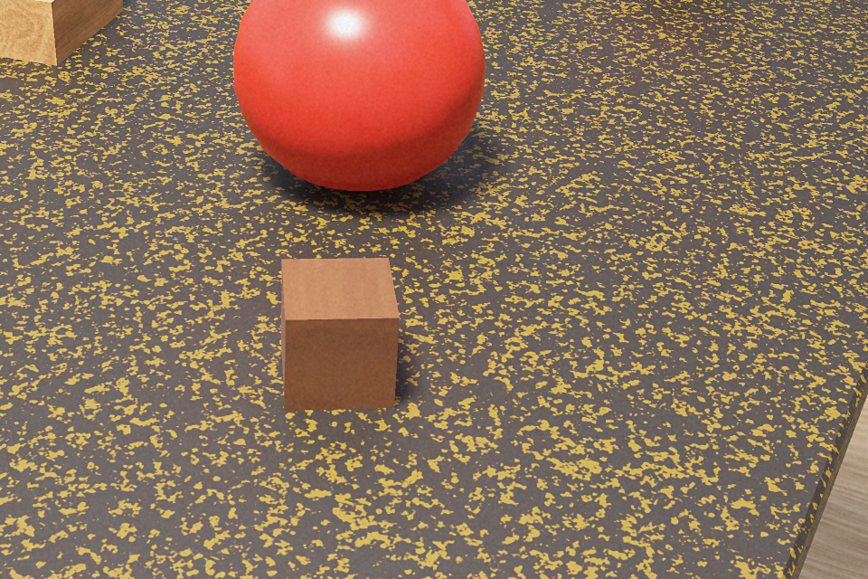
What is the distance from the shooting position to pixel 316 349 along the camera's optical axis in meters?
0.36

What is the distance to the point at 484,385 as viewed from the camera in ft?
1.27

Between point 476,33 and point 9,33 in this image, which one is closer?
point 476,33

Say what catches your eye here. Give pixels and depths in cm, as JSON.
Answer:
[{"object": "block", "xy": [338, 334], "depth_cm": 36.0}]

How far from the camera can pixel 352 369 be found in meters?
0.37

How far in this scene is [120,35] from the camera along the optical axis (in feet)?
1.88

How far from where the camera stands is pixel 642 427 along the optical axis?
37.5cm

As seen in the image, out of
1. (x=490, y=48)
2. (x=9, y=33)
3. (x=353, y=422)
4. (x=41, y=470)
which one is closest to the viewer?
(x=41, y=470)

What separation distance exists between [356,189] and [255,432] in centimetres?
12.0

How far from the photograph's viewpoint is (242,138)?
0.50 m

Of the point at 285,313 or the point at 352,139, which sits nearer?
the point at 285,313

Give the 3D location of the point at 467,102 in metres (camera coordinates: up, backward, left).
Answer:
(0.060, -0.447, -0.011)

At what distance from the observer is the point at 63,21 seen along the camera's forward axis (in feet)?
1.78

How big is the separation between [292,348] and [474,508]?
0.207 feet

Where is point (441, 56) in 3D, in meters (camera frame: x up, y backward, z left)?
(0.072, -0.433, -0.002)

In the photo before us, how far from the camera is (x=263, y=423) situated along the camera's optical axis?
1.201 feet

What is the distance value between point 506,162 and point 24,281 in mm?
176

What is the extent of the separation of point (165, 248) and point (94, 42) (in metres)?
0.17
